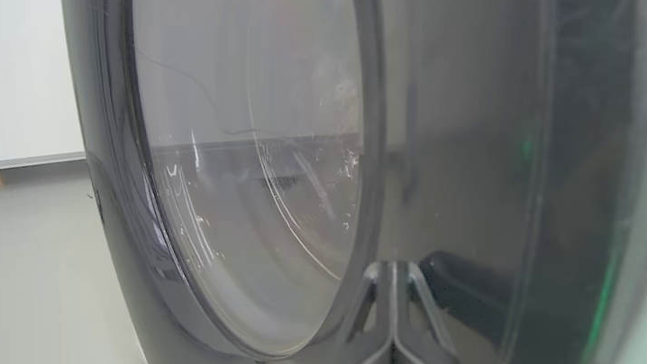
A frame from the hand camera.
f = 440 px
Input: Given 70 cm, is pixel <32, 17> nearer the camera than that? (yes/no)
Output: no
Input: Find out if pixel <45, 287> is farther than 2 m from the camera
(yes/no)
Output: no
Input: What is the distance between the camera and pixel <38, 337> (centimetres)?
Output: 69.3 cm
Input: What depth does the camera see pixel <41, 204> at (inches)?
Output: 42.0 in
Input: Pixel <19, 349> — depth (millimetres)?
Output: 667 mm
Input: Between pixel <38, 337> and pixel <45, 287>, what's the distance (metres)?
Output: 0.141 m
